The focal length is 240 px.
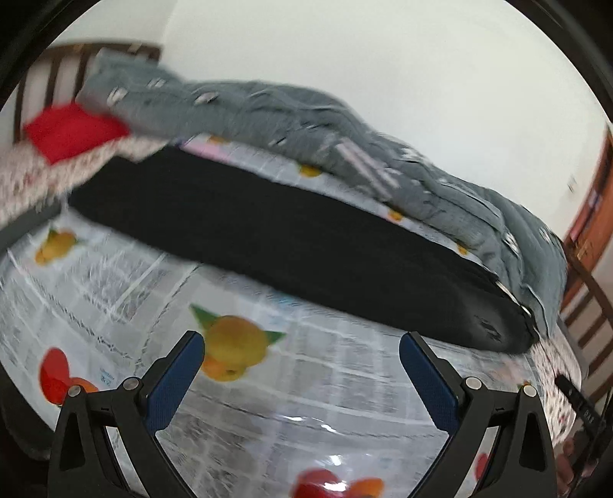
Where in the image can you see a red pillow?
[69,130]

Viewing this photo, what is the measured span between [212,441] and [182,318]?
0.097 metres

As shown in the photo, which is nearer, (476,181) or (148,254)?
(148,254)

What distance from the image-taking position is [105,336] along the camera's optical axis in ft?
0.410

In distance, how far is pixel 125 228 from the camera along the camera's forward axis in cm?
20.4

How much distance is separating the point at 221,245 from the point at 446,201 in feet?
1.801

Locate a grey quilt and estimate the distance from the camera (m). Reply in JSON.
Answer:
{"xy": [345, 122], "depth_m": 0.498}

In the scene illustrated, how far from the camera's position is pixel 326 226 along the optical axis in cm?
34.3

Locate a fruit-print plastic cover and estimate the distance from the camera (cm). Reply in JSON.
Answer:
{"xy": [306, 367], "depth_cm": 17.5}

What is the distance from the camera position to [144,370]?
0.124 metres

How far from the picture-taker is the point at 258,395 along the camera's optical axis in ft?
0.482

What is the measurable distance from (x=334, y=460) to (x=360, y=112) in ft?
2.919

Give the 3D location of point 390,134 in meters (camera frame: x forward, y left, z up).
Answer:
(0.703, -0.315, 0.460)

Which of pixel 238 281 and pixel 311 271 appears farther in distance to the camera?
pixel 311 271

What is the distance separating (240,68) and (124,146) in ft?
1.824

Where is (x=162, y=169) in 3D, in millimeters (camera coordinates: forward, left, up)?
(298, 217, 146)

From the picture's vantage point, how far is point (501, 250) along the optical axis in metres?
0.532

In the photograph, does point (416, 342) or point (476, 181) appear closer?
point (416, 342)

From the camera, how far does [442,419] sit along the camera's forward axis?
60mm

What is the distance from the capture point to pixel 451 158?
0.694m
